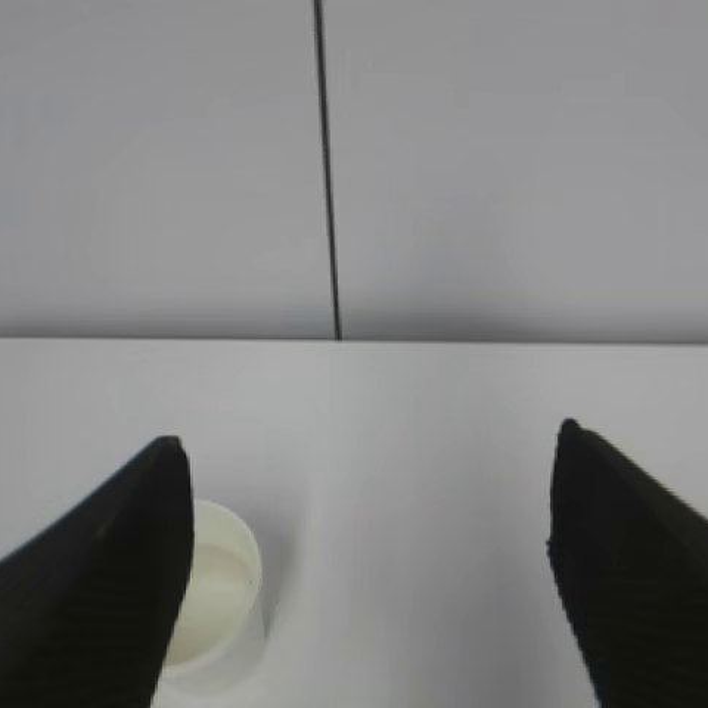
Operator: How far must I push the gripper forward so the fingertips line up with the paper cup? Report lengths in centimeters. Answer in a sentence.
Robot: Counting only the direction the gripper points, the paper cup is ahead of the jaw tips by 13 centimeters.
Operator: Before grasping the paper cup, should you move the gripper right? (Y/N)
Robot: N
